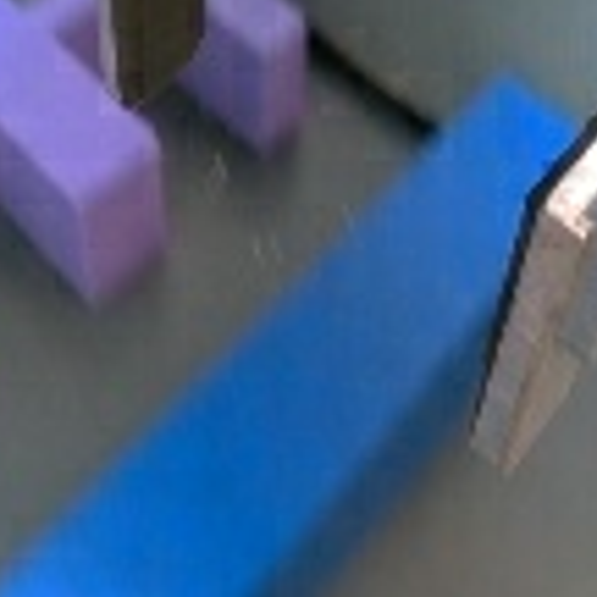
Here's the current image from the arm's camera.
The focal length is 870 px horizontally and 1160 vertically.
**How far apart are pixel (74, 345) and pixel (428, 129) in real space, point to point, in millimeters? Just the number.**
133

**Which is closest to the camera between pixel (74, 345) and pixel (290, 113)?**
pixel (74, 345)

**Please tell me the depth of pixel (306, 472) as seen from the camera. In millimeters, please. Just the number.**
184

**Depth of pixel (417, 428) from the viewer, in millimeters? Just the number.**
210

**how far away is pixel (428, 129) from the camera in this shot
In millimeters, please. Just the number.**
302

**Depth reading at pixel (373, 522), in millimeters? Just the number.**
215

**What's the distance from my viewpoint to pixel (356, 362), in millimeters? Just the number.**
201

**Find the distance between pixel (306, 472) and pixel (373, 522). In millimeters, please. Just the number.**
38

